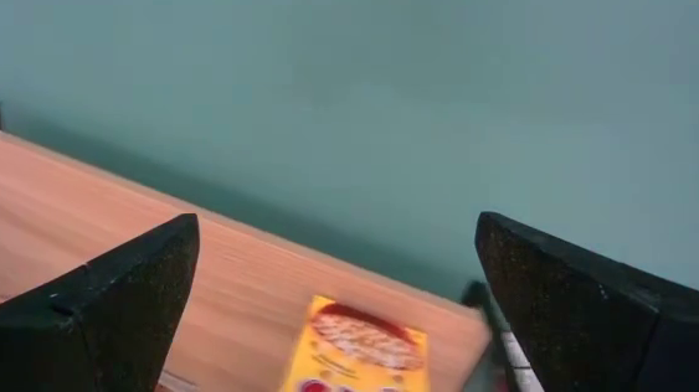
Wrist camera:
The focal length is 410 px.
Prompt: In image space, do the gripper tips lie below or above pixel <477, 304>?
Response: above

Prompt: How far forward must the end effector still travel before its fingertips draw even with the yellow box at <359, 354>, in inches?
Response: 3.3 in

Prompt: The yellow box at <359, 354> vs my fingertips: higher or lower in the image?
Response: lower

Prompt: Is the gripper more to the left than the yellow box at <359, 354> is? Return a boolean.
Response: true

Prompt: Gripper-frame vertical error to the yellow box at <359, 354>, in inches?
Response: down: 4.9 in

